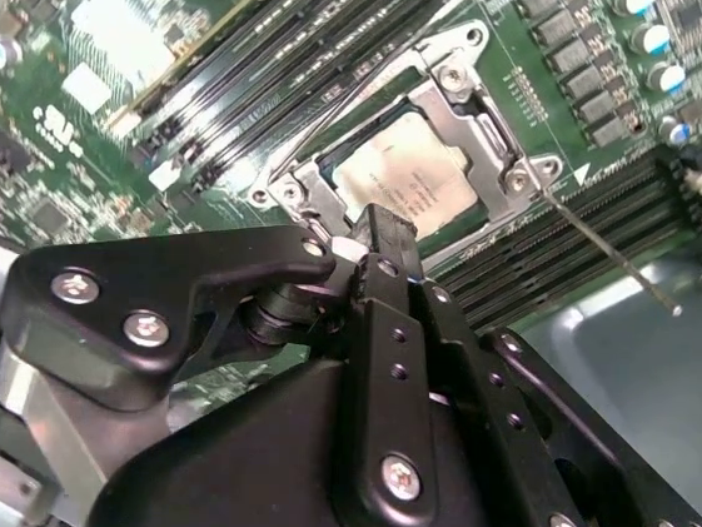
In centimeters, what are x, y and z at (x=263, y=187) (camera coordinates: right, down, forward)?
(-3.4, -2.9, 19.0)

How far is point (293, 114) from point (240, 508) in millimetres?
142

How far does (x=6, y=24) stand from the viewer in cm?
16.1

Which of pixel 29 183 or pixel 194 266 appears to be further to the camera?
pixel 29 183

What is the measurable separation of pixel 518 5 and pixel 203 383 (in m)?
0.210

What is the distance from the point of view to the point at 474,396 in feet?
0.300

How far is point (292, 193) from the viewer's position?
0.614ft

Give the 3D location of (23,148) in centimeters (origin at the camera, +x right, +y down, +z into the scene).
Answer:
(-12.3, -4.3, 18.3)

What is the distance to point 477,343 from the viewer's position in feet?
0.377

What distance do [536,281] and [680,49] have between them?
97mm

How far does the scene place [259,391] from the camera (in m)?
0.078

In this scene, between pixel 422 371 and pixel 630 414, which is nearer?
pixel 422 371

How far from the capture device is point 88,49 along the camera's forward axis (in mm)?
165

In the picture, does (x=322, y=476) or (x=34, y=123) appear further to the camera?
(x=34, y=123)

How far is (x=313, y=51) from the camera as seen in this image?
0.164 m

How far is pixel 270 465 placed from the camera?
0.217 ft

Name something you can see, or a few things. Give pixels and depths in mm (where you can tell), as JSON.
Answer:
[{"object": "thin socket lever", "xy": [612, 254]}, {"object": "metal-framed socket", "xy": [456, 80], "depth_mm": 165}, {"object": "cpu", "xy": [407, 180], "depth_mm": 180}]
